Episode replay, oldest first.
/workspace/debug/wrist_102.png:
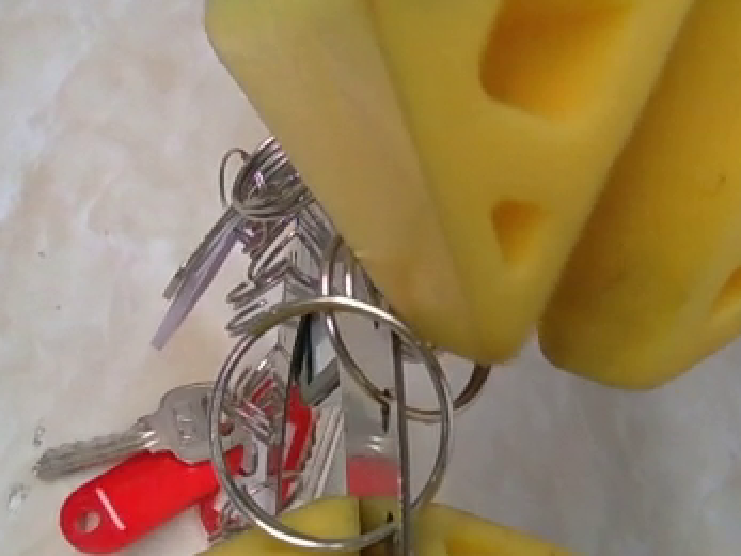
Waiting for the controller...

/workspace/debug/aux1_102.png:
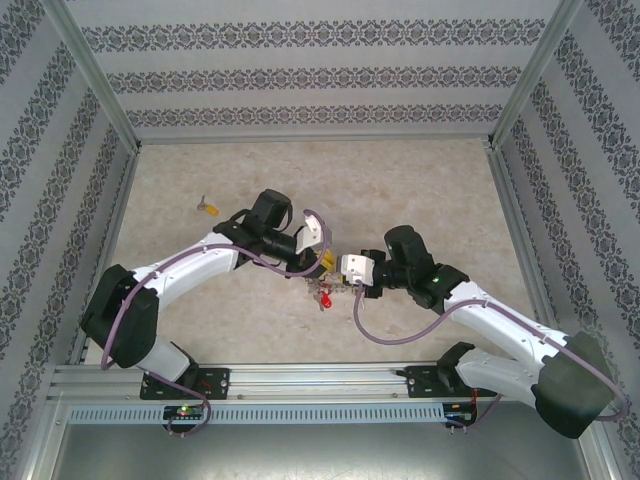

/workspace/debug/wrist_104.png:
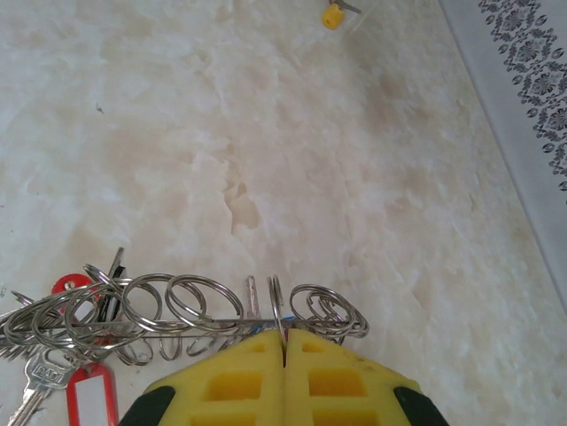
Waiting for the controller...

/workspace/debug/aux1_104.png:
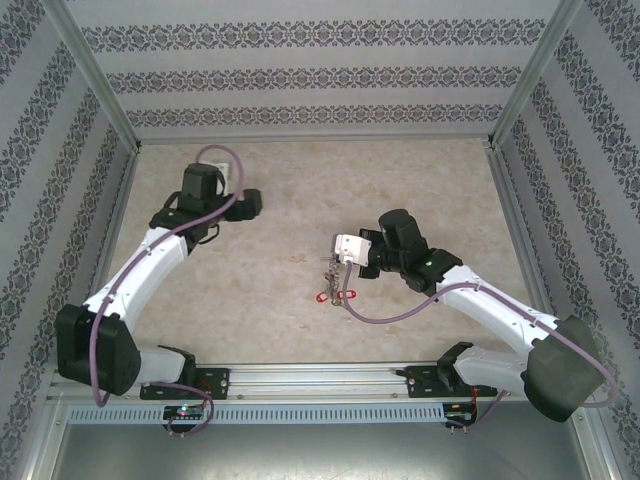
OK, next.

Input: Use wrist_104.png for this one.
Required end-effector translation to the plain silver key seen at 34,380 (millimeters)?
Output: Left by 134mm, down by 86mm, forward by 60mm
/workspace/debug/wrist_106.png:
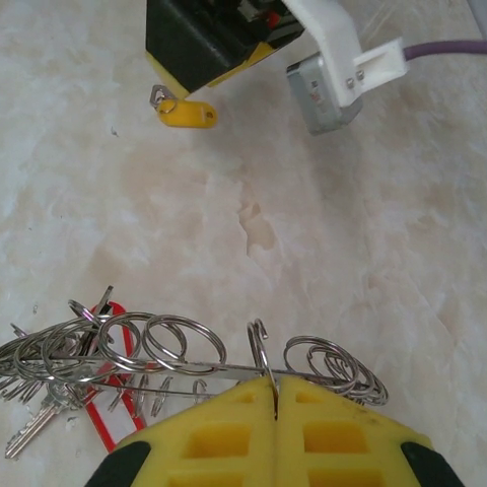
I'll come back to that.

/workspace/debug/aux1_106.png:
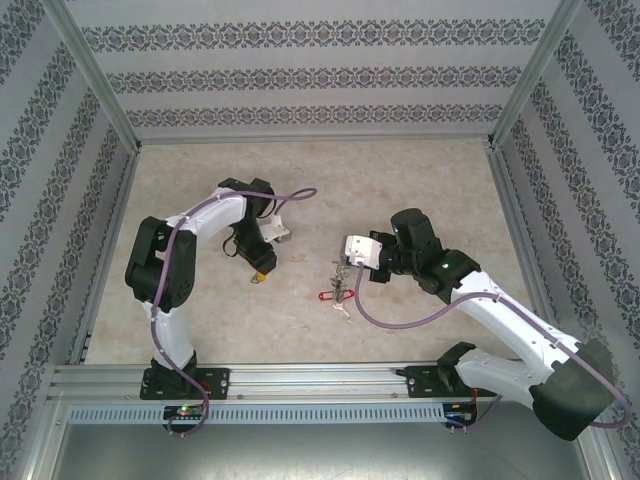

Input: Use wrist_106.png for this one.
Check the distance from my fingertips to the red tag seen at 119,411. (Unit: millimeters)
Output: 175mm
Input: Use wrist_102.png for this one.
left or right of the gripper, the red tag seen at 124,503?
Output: Left
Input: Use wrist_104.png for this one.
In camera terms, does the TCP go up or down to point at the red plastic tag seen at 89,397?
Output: Down
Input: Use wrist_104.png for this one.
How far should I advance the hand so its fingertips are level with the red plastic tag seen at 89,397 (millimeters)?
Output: 61mm
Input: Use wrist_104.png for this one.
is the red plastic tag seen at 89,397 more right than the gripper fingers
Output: No
